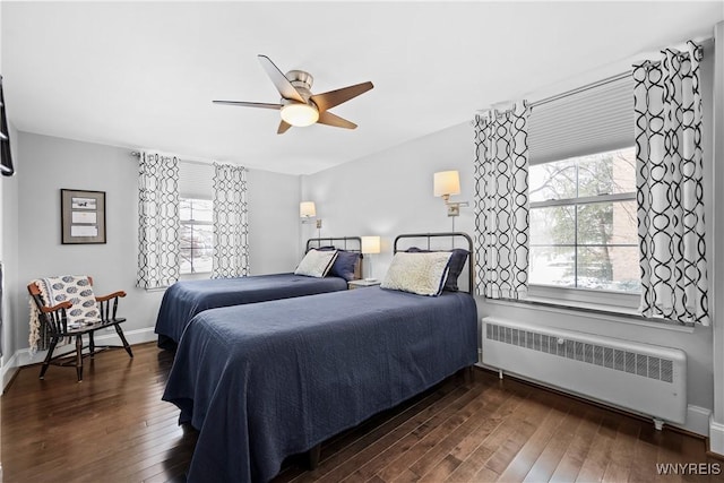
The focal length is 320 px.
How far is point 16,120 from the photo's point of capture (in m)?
3.05

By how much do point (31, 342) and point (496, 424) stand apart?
13.8 feet

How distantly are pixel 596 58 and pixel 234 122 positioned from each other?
3032mm

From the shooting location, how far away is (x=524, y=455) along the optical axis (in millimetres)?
1797

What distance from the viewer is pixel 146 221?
3.96 meters

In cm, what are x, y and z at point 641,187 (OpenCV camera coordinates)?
(184, -36, 208)

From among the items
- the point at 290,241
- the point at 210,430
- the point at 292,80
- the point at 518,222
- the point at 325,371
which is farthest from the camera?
the point at 290,241

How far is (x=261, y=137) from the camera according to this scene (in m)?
3.61

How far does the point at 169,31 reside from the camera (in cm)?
181

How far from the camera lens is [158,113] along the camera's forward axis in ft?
9.58

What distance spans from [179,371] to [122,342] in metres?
2.13

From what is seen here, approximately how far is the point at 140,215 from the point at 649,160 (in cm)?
501

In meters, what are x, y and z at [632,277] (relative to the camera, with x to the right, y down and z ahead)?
(1.97, 0.26, 2.30)

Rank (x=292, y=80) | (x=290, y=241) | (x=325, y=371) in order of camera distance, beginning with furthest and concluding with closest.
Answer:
(x=290, y=241) → (x=292, y=80) → (x=325, y=371)

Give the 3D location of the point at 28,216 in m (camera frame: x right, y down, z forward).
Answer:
(-3.53, -0.26, 3.35)

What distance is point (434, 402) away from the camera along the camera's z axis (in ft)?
7.88

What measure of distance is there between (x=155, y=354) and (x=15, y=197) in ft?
6.94

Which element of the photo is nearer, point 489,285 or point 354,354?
point 354,354

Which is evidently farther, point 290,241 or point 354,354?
point 290,241

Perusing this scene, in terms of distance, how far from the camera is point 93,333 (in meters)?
3.38

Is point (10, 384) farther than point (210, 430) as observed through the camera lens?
Yes

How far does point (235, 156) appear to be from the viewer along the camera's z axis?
4371 millimetres

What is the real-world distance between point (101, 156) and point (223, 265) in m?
1.92
